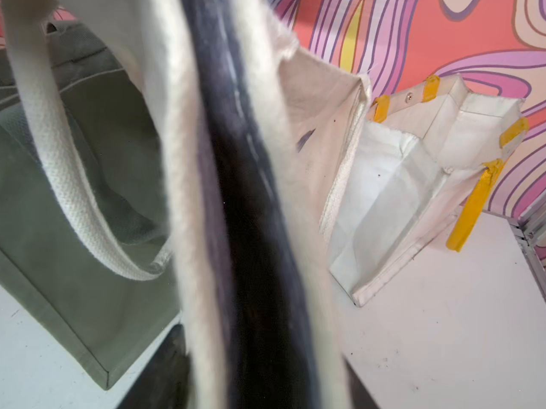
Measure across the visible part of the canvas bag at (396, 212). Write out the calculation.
Physical size ≈ 37.8 cm
Opposite edges: (349, 295), (467, 88)
Size in pixels = √((467 - 349)² + (295 - 88)²) = 238 px
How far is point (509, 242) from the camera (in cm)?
55.9
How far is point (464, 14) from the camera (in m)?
0.484
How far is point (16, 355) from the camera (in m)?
0.343
